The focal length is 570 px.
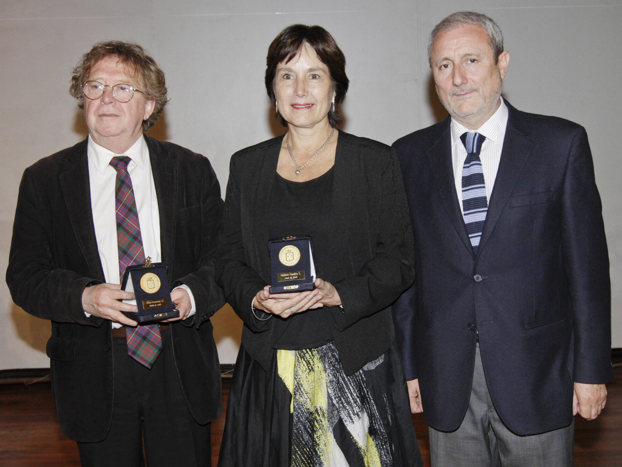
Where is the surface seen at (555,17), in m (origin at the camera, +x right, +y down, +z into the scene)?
(1.98, -1.75, 4.62)

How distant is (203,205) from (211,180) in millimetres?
119

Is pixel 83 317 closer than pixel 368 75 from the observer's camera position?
Yes

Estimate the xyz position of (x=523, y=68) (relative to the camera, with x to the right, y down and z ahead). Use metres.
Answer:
(1.74, -1.35, 4.67)

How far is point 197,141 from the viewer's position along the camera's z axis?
4754 mm

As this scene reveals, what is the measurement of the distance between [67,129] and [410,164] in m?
3.60

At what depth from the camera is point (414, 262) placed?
204 centimetres

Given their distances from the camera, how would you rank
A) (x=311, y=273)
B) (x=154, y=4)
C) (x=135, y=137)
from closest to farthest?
(x=311, y=273) < (x=135, y=137) < (x=154, y=4)

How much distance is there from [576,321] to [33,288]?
1.86m

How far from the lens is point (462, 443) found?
2.00 m

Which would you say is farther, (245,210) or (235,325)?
(235,325)

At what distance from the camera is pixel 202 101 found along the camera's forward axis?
4699 millimetres

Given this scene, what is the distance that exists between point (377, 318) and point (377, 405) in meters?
0.29

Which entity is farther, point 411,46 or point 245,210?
point 411,46

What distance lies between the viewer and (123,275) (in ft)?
6.08

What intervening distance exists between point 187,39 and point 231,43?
0.35 metres

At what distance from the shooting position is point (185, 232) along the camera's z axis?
6.93 ft

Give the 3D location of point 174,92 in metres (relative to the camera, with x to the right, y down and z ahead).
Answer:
(-1.12, -1.15, 4.68)

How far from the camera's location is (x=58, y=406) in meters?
2.02

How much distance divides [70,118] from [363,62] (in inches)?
96.8

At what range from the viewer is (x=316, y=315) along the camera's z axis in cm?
193

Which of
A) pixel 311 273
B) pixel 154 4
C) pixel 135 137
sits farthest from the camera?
pixel 154 4

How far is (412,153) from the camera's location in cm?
212
